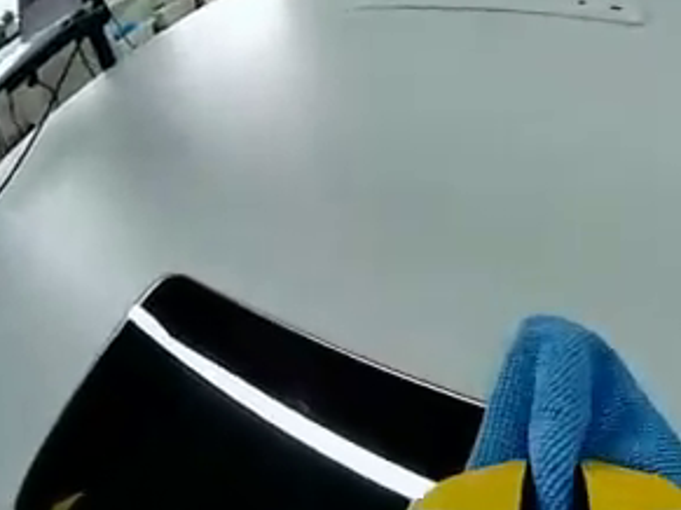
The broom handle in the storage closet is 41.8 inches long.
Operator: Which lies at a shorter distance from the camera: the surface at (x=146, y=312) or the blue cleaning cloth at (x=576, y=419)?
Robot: The blue cleaning cloth at (x=576, y=419).
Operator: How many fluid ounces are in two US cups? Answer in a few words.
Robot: 16 fluid ounces
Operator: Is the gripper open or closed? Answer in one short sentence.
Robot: The gripper is closed on something.
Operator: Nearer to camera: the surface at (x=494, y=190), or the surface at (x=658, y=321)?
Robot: The surface at (x=658, y=321).
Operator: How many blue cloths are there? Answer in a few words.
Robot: One blue cloth
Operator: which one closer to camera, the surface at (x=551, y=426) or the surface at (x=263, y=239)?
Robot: The surface at (x=551, y=426).
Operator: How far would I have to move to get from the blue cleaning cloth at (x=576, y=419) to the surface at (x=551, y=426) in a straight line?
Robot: 0.006 metres.
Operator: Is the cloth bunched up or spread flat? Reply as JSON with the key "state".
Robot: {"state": "bunched up"}
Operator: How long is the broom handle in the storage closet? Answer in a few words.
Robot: 41.8 inches
